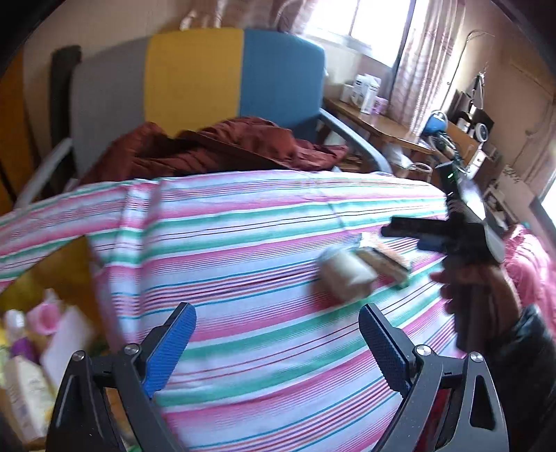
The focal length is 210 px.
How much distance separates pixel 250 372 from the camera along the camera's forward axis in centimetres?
18.5

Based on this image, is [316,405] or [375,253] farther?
[375,253]

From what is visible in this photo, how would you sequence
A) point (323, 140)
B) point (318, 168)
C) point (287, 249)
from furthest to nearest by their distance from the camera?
point (323, 140), point (318, 168), point (287, 249)

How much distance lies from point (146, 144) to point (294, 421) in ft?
1.96

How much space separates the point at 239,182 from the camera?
0.37 metres

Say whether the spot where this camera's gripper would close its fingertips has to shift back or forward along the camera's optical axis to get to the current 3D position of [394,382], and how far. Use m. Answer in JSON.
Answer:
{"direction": "back", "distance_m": 0.067}

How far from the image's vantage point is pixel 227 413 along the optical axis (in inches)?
5.94

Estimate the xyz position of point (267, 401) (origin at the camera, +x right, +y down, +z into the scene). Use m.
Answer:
(-0.009, 0.154, 0.167)

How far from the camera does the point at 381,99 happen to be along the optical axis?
99.1 cm

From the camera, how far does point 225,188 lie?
13.97 inches

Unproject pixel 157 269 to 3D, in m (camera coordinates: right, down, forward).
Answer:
(-0.148, 0.032, 0.235)

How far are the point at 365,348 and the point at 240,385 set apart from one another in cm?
14.9

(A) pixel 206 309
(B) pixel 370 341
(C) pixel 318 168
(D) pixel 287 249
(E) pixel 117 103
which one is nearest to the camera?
(B) pixel 370 341

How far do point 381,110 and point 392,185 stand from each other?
1013mm

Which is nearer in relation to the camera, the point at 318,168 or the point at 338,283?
the point at 338,283

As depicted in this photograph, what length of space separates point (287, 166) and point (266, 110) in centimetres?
48.3

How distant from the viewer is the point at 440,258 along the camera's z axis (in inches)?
13.95

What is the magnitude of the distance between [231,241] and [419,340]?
1.005ft

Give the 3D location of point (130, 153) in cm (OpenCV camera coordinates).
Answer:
(-34.4, -21.1, 38.5)

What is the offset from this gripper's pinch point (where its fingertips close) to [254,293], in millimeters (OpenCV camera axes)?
(-26, 24, 114)

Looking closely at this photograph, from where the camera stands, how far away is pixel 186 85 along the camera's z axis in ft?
1.93

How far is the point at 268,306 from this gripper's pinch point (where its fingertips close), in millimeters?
114

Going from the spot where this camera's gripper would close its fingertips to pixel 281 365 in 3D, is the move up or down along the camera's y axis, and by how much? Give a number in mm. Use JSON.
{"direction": "down", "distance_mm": 92}

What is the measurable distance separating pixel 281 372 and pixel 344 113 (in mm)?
1143

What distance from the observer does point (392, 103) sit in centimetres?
109.0

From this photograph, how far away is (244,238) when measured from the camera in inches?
11.59

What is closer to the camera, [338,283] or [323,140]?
[338,283]
